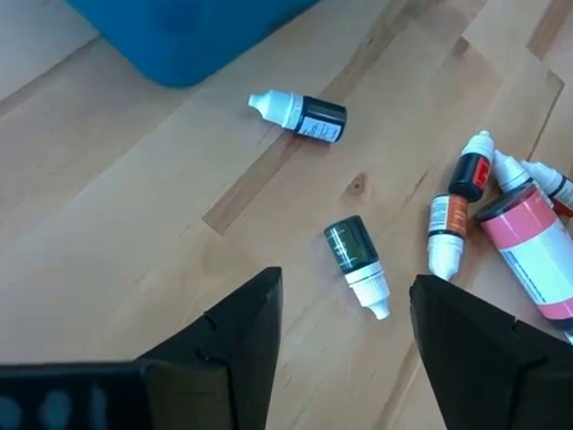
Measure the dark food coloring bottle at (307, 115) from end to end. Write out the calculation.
Actual span ≈ 4.8 cm
Opposite edges: (250, 99), (344, 126)
Span in the image = √((344 - 250)² + (126 - 99)²) = 98 px
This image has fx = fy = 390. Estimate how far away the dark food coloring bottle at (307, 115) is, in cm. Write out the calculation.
Distance = focal length × actual span / span in the image = 390 × 4.8 / 98 = 19.1 cm
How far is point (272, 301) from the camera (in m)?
0.086
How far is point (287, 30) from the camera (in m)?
0.221
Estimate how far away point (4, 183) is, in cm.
15.0
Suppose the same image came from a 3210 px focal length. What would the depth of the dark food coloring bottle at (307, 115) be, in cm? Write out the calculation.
Distance = focal length × actual span / span in the image = 3210 × 4.8 / 98 = 157.2 cm
